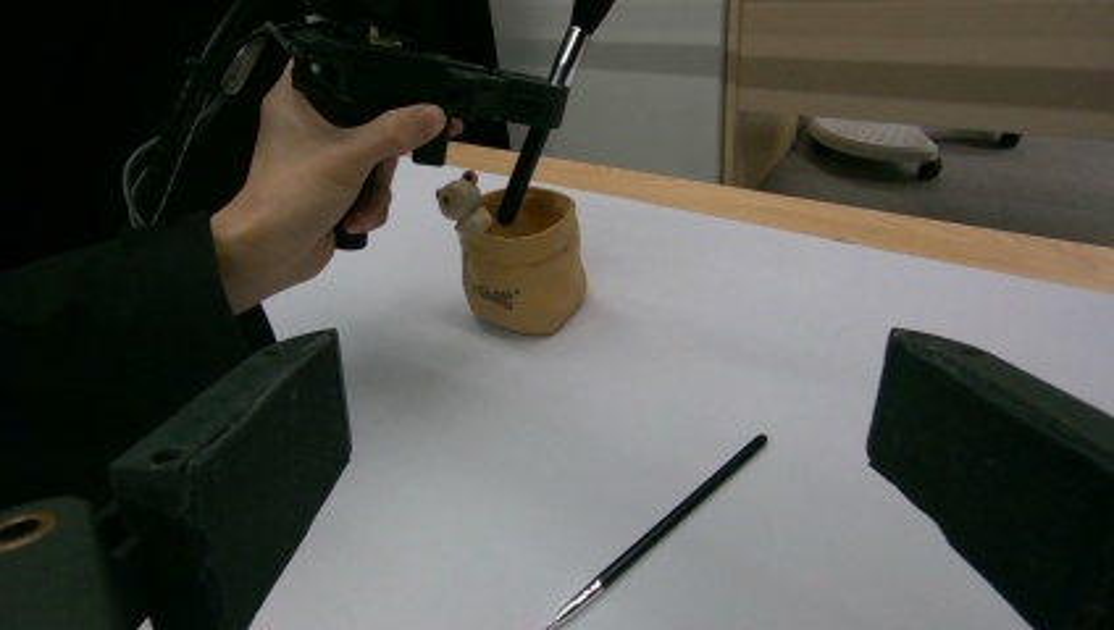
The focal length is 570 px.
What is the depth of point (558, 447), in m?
0.307
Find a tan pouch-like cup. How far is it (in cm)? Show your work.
Position in the image: (524, 269)
Endpoints: (462, 265), (580, 258)
Size in pixels = sqrt((580 - 462)^2 + (265 - 258)^2) = 118 px
Real size: about 7.7 cm
Depth = focal length * real size / size in pixels = 570 * 7.7 / 118 = 37.2 cm
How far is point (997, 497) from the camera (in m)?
0.072
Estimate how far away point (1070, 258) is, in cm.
41.0
